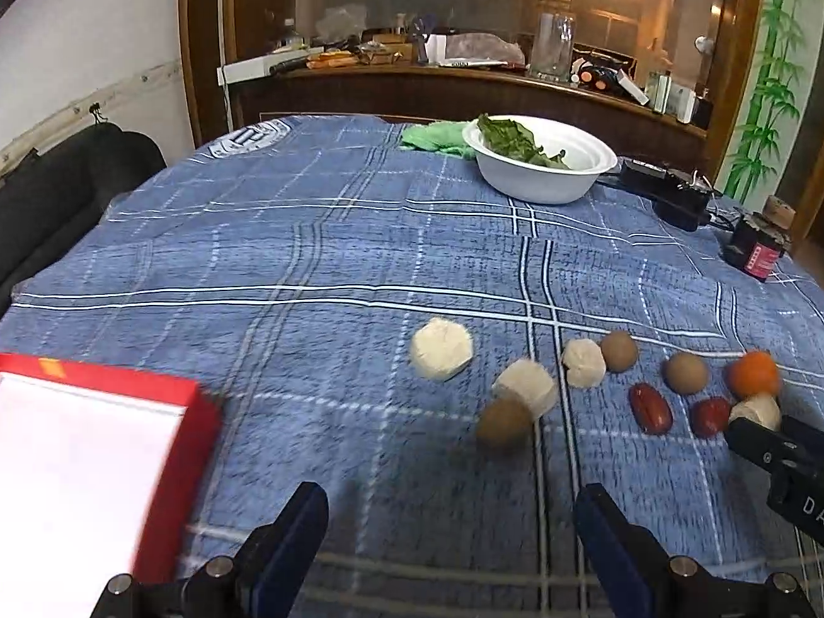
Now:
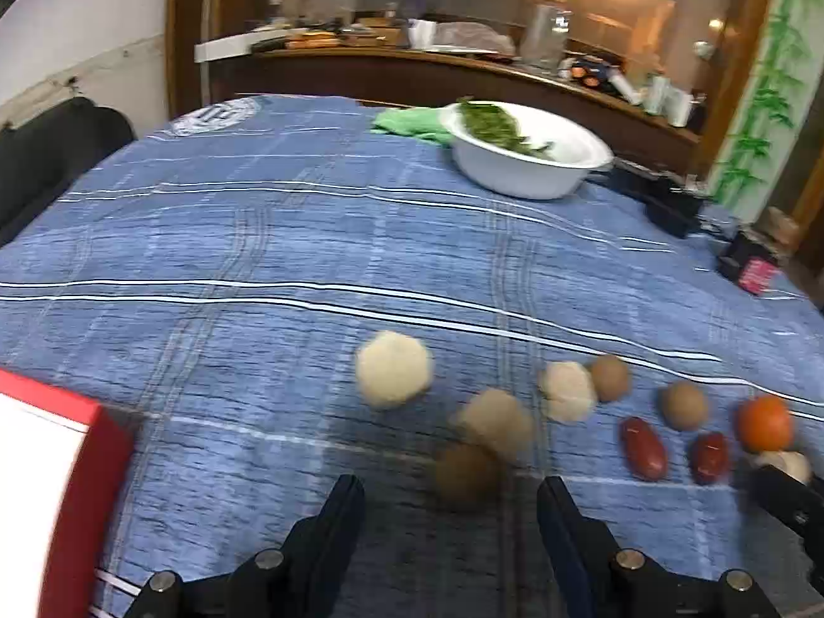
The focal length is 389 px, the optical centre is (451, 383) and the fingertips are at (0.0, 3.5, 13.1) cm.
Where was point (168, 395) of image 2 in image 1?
[250, 378]
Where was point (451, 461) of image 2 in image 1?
[491, 414]
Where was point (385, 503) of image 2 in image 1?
[441, 451]
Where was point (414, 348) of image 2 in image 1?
[457, 334]
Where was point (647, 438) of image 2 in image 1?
[655, 400]
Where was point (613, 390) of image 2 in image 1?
[624, 362]
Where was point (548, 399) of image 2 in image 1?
[568, 369]
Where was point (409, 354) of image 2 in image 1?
[453, 338]
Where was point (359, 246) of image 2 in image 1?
[403, 252]
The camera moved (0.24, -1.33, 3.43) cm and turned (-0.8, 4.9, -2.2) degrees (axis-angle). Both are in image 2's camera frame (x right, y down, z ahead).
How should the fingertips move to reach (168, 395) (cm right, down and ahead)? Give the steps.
In image 1: (250, 378)
Lens distortion: too large to triangulate
Depth by eye ≈ 12.3 cm
Right of the camera ≈ -11.1 cm
Down from the camera ≈ 0.5 cm
Offset = (right, down, depth) - fingertips = (-11.1, 0.5, 12.3) - (0.0, 3.5, 13.1) = (-11.1, -3.0, -0.8) cm
If I closed now, would that point be between the fingertips? no
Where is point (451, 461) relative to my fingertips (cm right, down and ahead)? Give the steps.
In image 1: (491, 414)
Lens distortion: small
With the camera's turn undone = (491, 414) rotated by (0.8, -4.9, 2.2) degrees = (456, 409)
Shift in y = 409 - 461 = -52 px
Pixels from centre = 409 - 383 = 26 px
Depth = (focal length · move down - pixels from centre · move ahead) / shift = (389 · (-1.33) - 26 · 3.43) / (-52) = (-517.37 - 89.18) / (-52) = -606.55 / (-52) = 11.7 cm
Right of the camera = (x - centre x) · depth / focal length = (451 - 451) · 11.7 / 389 = 0.0 cm
Down from the camera = (y - centre y) · depth / focal length = (461 - 383) · 11.7 / 389 = 2.3 cm
Offset = (right, down, depth) - fingertips = (0.0, 2.3, 11.7) - (0.0, 3.5, 13.1) = (0.0, -1.2, -1.4) cm
If I closed now, would that point be between the fingertips? maybe
